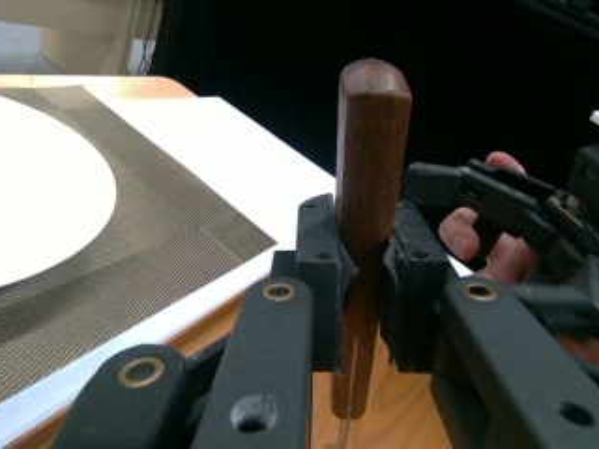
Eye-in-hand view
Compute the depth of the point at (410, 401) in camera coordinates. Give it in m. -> 0.288
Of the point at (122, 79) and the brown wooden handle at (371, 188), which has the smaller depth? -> brown wooden handle at (371, 188)
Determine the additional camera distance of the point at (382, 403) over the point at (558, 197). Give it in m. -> 0.045
